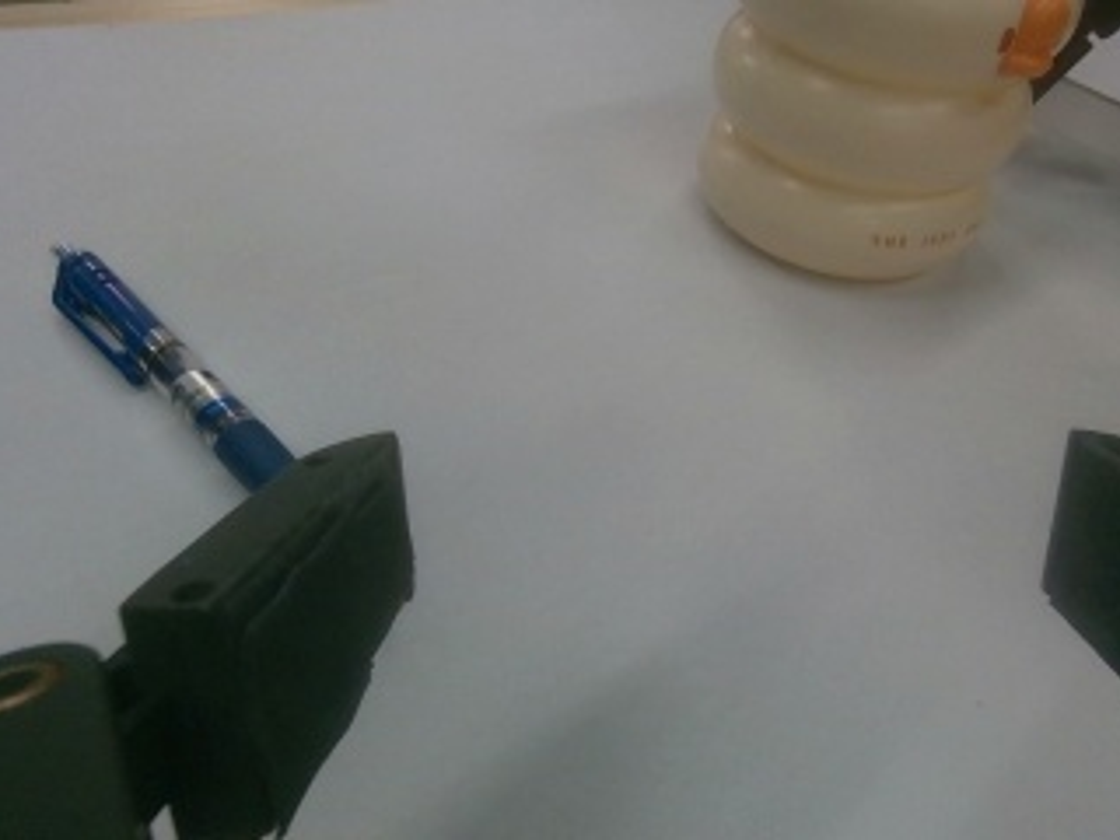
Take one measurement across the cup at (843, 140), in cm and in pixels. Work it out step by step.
Real size ≈ 9.6 cm
Edges: (705, 140), (1016, 140)
Apparent size = 1016 - 705 = 311 px
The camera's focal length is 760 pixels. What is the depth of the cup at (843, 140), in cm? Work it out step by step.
Distance from the camera = focal length * real size / apparent size = 760 * 9.6 / 311 = 23.5 cm
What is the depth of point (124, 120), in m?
0.272
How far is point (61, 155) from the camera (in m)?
0.252
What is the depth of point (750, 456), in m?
0.195
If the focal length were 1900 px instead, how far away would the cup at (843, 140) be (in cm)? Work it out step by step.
Distance from the camera = focal length * real size / apparent size = 1900 * 9.6 / 311 = 58.6 cm
